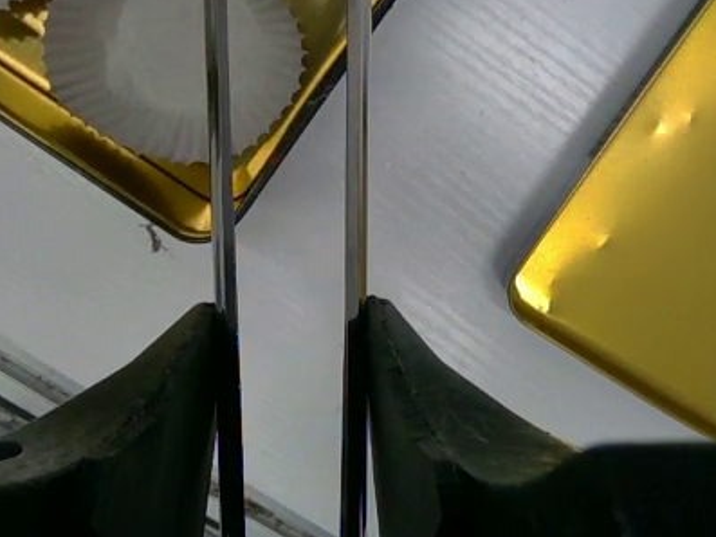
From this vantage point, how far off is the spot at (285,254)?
Depth: 27.0 centimeters.
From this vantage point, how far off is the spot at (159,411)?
Depth: 8.8 centimeters.
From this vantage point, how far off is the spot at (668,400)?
Depth: 29.3 centimeters.
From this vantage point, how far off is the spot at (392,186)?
Depth: 26.3 centimeters.
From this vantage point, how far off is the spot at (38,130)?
Depth: 20.5 centimeters.
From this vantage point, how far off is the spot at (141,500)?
Depth: 7.1 centimeters.
